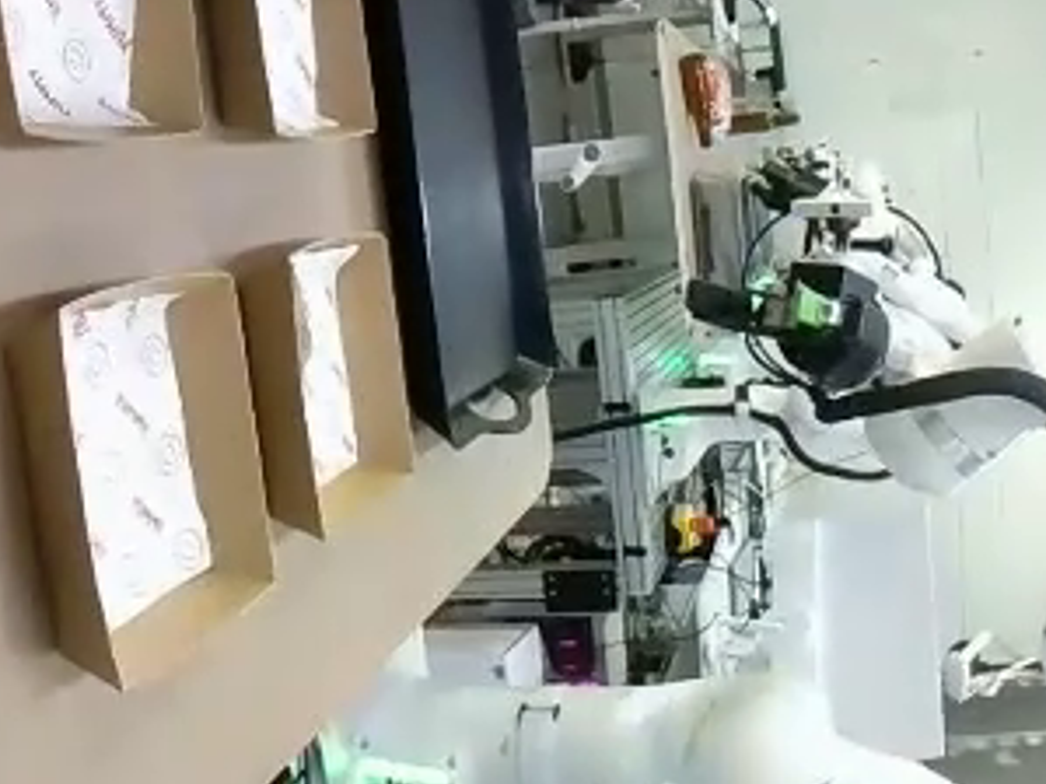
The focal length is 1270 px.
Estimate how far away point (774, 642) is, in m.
2.713
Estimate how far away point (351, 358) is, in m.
0.729
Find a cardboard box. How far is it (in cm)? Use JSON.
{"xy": [313, 495], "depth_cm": 61.4}
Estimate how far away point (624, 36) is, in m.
3.212
